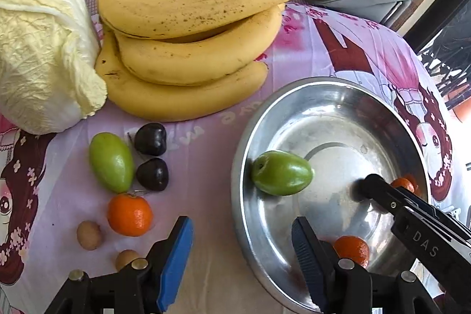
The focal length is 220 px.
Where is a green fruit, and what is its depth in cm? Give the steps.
Pixel: (281, 172)
Edges: (250, 166), (311, 181)
Span in the image = √((311 - 250)² + (181 - 166)²) = 63 px
Actual span ≈ 5.0 cm
Distance from the camera = focal length × actual span / span in the image = 220 × 5.0 / 63 = 17.5 cm
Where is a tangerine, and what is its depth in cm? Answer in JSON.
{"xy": [129, 215], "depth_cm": 14.6}
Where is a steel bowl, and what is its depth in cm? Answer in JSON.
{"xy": [271, 118], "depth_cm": 19.1}
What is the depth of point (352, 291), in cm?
6.0
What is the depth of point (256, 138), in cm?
18.1
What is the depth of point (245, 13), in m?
0.15
